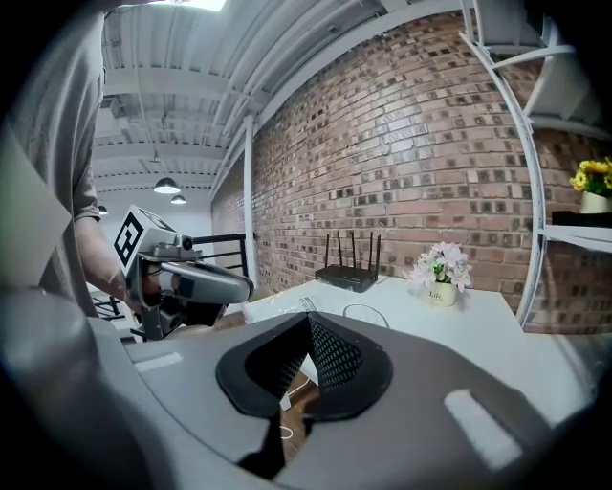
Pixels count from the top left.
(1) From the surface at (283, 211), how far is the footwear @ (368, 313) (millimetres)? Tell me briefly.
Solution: Close to 1137 millimeters.
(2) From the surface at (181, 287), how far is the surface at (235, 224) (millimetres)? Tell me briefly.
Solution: Close to 2873 millimeters.
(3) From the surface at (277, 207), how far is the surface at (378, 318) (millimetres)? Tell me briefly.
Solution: Close to 1284 millimeters.
